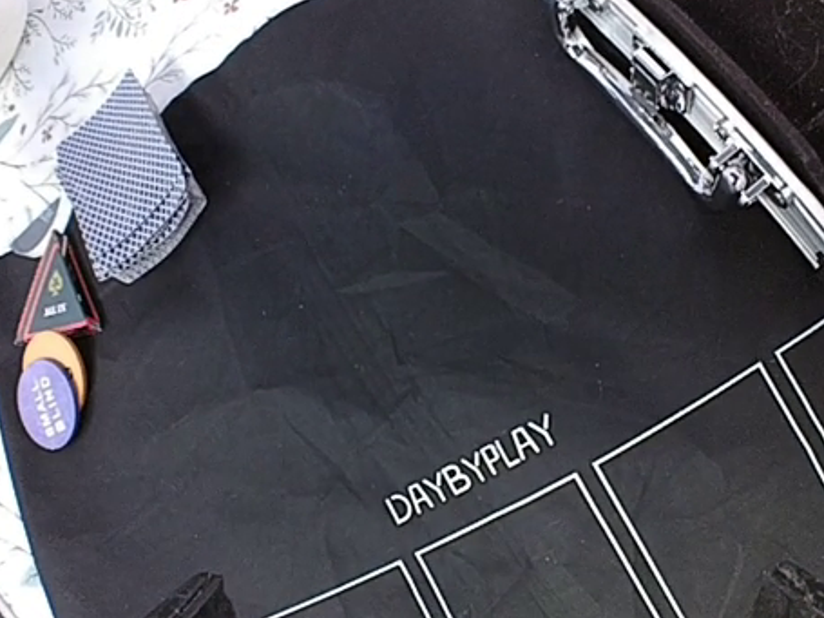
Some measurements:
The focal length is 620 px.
lateral offset of the open case at pixel (701, 136) from the gripper fingers (m)? Leave out the unit. Use signs: + is left.
-0.078
How much reach is still needed along the approach axis to get level with the open case at pixel (701, 136) (m)? Leave out the unit.
0.153
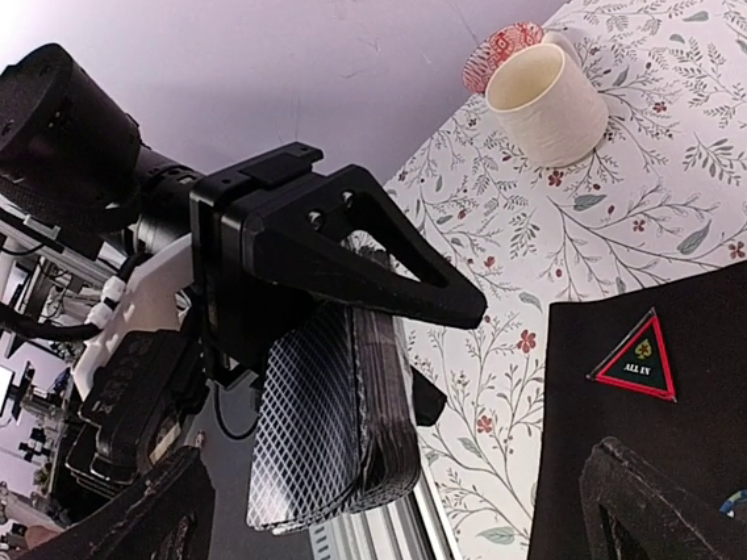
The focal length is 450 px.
lateral offset of the cream cup at pixel (545, 96) from the gripper fingers (m)? Leave out the unit. Count left as positive.
-0.131
How much reach is still needed along the approach axis to get level with the cream cup at pixel (545, 96) (m)? Leave out the unit.
0.311
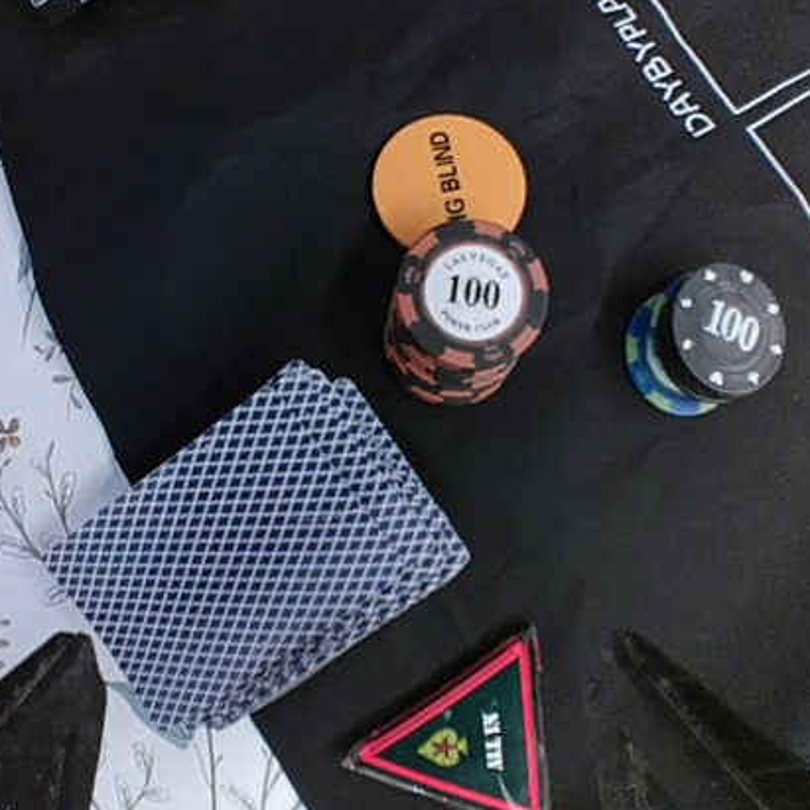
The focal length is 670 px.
lateral offset of the orange disc at pixel (436, 166) from the gripper fingers (m)? Leave out the unit. Positive means left.
-0.029
How much reach is still needed along the approach axis to get level with the card deck at pixel (253, 548) (m)? Leave out the unit.
0.065
